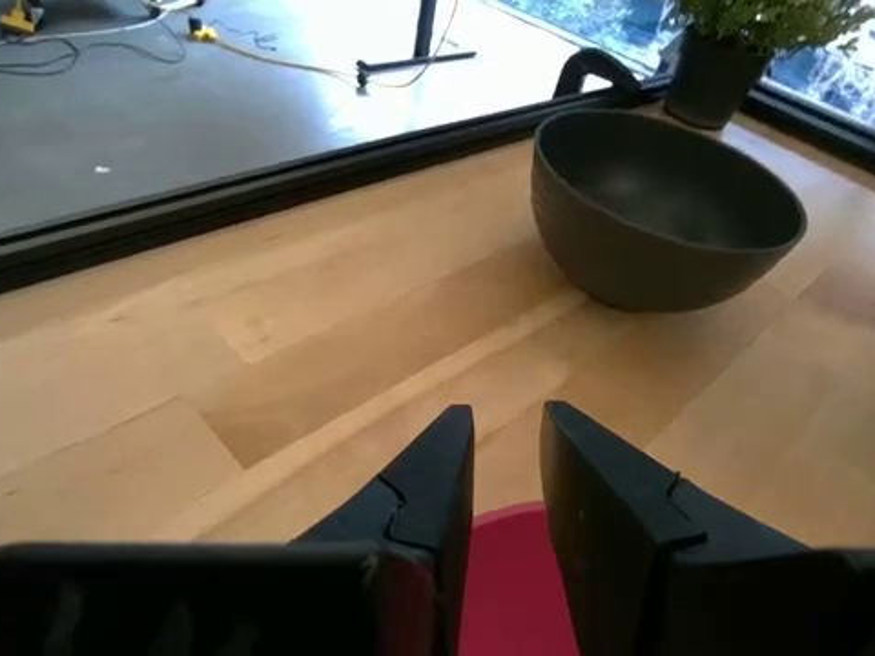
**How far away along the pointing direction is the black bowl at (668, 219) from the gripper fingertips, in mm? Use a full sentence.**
The approach depth from the fingertips to the black bowl at (668, 219) is about 296 mm.

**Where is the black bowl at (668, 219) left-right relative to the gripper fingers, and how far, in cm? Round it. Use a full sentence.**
For the fingers to line up with the black bowl at (668, 219), the hand should shift 14 cm to the right.

